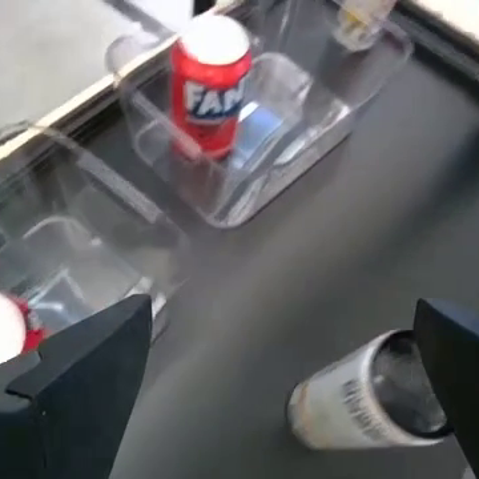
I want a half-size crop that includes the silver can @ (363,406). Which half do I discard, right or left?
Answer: left
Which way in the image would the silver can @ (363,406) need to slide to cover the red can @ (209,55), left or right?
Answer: left
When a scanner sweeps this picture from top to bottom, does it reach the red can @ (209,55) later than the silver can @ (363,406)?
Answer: no
